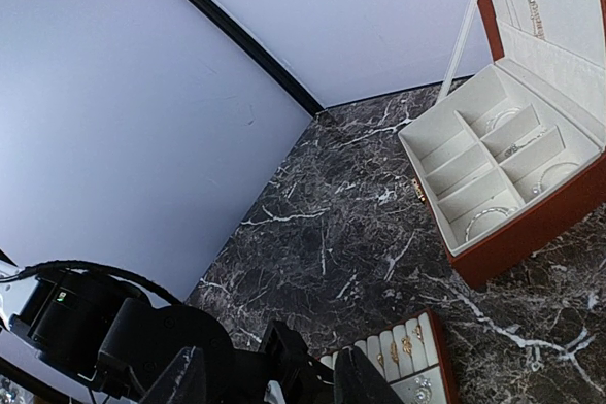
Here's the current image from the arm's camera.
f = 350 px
How much approach distance remains between the fingertips and the jewelry box at <492, 141>? Answer: 0.277 meters.
Tell me the sideways distance I'd have to cover to line up with the jewelry box at <492, 141>. Answer: Right by 0.257 meters.
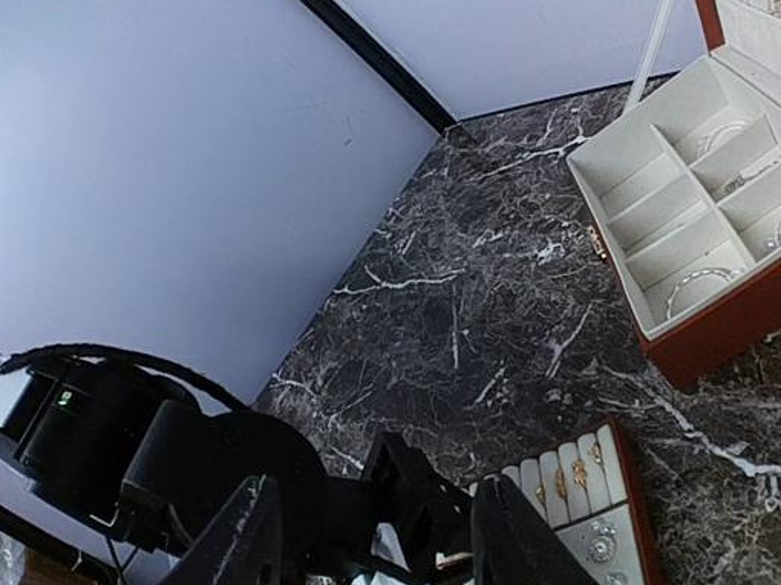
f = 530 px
How much approach distance remains between the fingertips and the jewelry box at <741, 251>? Answer: 0.185 meters.
Tell me the sideways distance I'd have to cover to line up with the jewelry box at <741, 251>. Answer: Right by 0.233 meters.
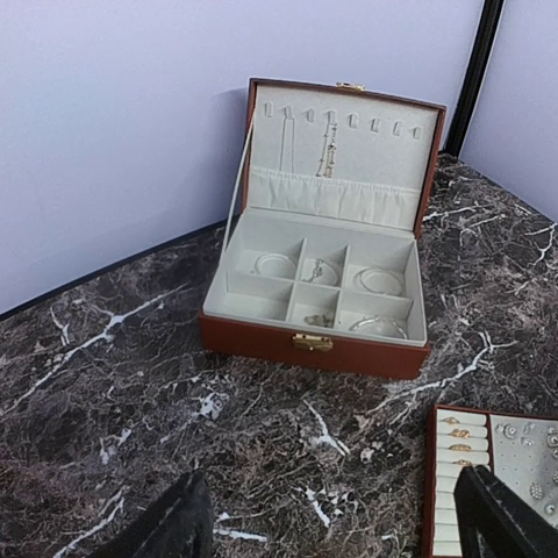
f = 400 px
How much approach distance remains between the fingertips and the brown box at <316, 287>? Answer: 0.347 meters.
Tell me the sideways distance I'd have to cover to line up with the brown box at <316, 287>. Answer: Left by 0.016 meters.
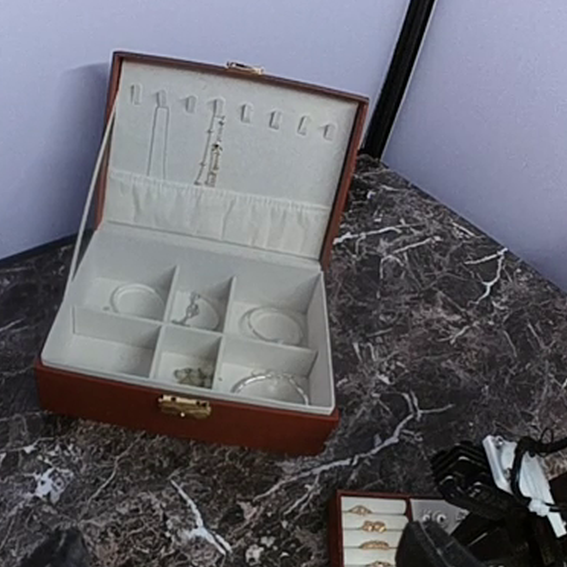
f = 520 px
How much approach distance remains between the fingertips and the box at <191, 328>? Answer: 0.328 meters.
Tell me the sideways distance I'd have to cover to line up with the box at <191, 328>. Answer: Left by 0.041 meters.
